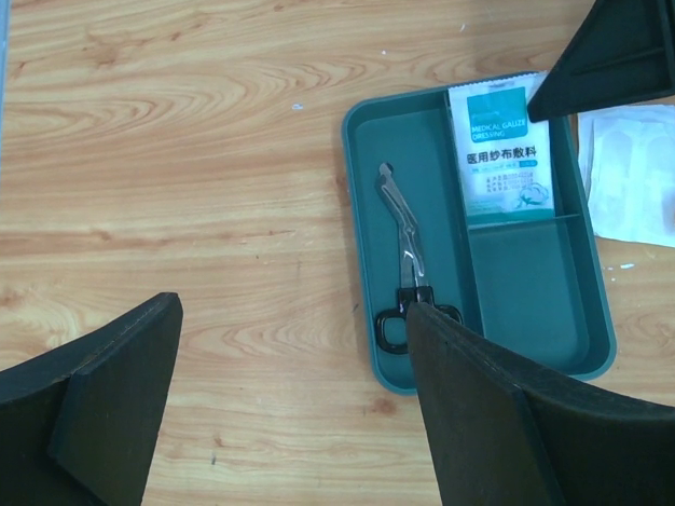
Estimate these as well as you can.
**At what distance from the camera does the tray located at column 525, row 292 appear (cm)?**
33.3 centimetres

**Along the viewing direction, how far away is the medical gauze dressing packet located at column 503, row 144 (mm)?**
320 millimetres

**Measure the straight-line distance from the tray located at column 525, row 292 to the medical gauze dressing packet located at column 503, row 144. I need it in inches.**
4.2 inches

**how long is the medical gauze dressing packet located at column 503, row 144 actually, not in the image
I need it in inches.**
3.9 inches

